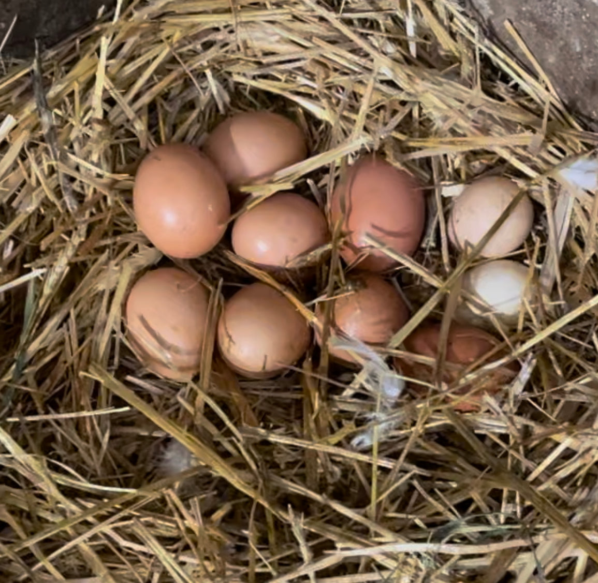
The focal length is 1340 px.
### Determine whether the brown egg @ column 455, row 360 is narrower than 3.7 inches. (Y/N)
Y

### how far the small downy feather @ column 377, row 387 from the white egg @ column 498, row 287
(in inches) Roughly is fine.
The estimated distance from the white egg @ column 498, row 287 to the small downy feather @ column 377, row 387 is 3 inches.

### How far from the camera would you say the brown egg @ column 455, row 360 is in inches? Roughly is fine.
The brown egg @ column 455, row 360 lies at roughly 25 inches from the camera.

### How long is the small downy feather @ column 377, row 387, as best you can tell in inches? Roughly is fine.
The real-world length of the small downy feather @ column 377, row 387 comes to approximately 2 inches.

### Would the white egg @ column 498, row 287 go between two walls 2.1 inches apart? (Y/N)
Y

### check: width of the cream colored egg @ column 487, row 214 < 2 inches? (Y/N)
Y

